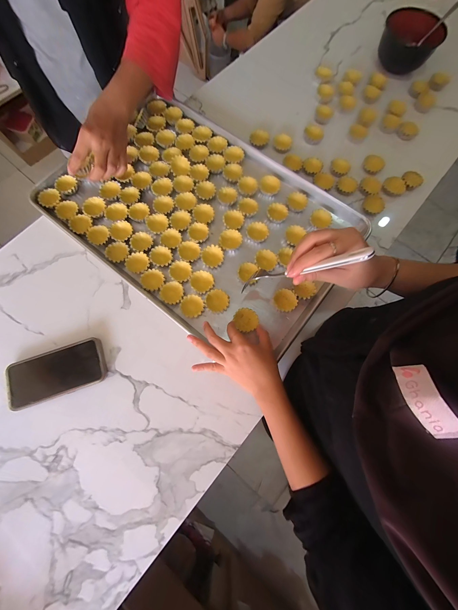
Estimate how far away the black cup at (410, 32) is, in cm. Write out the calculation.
Edges: (380, 40), (445, 40)
Real size parallel to the image plane ≈ 16.7 cm
Size in pixels = 445 - 380 = 65 px
Focal length ≈ 230 px
Distance = focal length · real size / size in pixels = 230 · 16.7 / 65 = 59.1 cm
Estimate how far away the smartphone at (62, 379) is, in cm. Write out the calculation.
Edges: (7, 390), (104, 357)
Real size parallel to the image plane ≈ 18.1 cm
Size in pixels = √((104 - 7)² + (390 - 357)²) = 102 px
Distance = focal length · real size / size in pixels = 230 · 18.1 / 102 = 40.8 cm
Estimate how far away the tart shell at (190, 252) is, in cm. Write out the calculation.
Edges: (177, 251), (200, 251)
Real size parallel to the image plane ≈ 4.7 cm
Size in pixels = 200 - 177 = 23 px
Distance = focal length · real size / size in pixels = 230 · 4.7 / 23 = 47.0 cm
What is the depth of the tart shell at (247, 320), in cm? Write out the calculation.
Edges: (232, 320), (259, 320)
Real size parallel to the image plane ≈ 5.0 cm
Size in pixels = 259 - 232 = 27 px
Distance = focal length · real size / size in pixels = 230 · 5.0 / 27 = 42.6 cm
